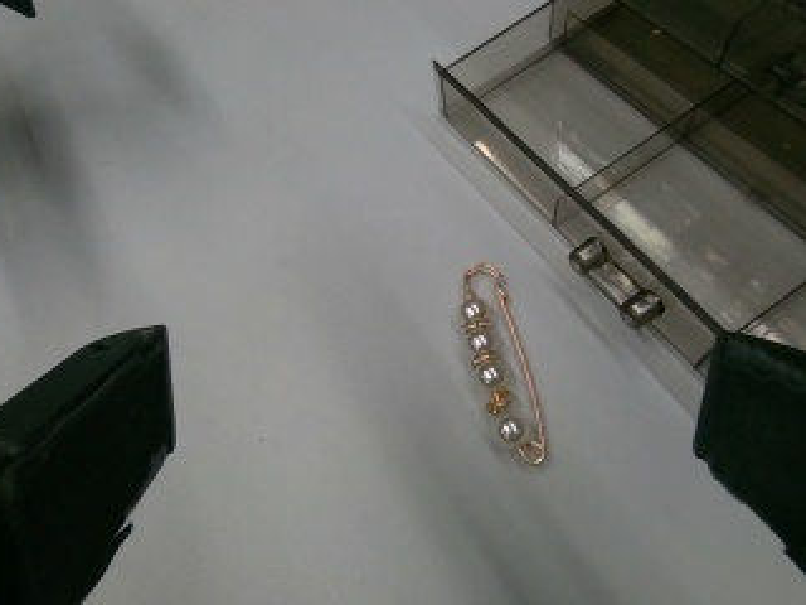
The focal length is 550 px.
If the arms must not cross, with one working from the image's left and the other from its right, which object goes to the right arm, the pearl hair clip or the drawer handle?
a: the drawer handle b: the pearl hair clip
a
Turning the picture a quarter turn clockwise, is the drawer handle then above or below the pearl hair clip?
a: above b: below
b
